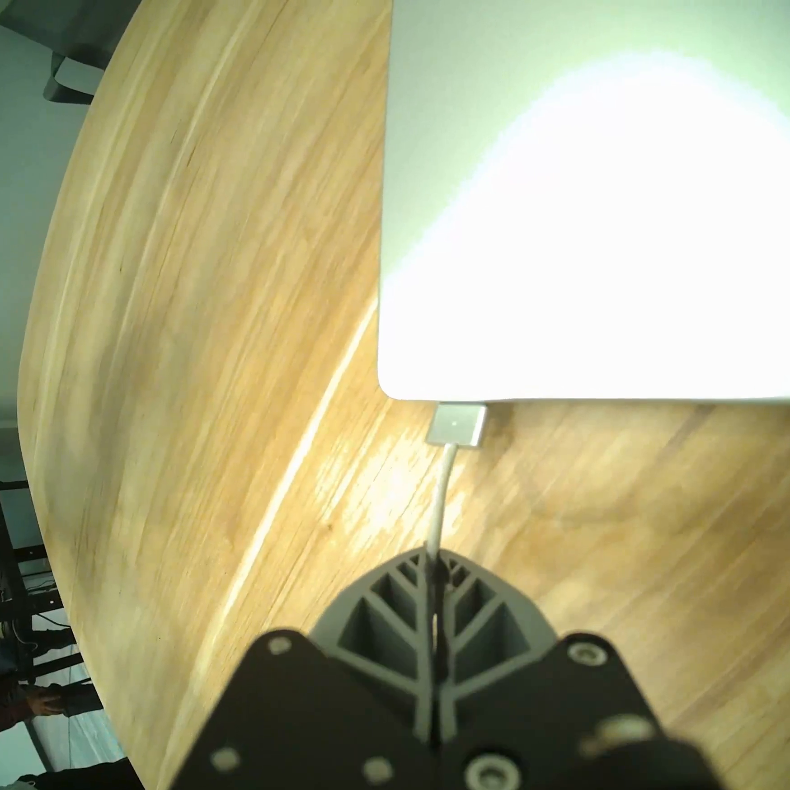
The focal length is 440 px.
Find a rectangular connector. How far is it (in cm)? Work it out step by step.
Position in the image: (458, 424)
Edges: (431, 422), (483, 426)
Size in the image = √((483 - 431)² + (426 - 422)²) = 52 px
Real size ≈ 1.6 cm
Distance from the camera = focal length × real size / size in the image = 440 × 1.6 / 52 = 13.5 cm
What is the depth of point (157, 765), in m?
0.290
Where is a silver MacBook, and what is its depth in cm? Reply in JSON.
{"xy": [704, 199], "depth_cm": 8.9}
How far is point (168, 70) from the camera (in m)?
0.261
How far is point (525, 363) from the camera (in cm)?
11.3
